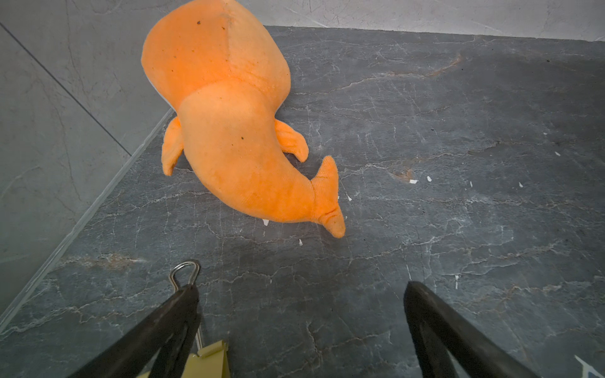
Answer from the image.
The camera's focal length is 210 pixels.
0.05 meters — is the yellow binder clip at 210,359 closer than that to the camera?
No
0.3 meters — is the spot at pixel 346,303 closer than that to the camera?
Yes
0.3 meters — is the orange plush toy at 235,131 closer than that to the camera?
Yes
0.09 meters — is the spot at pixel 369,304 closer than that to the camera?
No
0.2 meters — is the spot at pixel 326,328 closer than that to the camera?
Yes
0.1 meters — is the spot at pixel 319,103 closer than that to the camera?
No
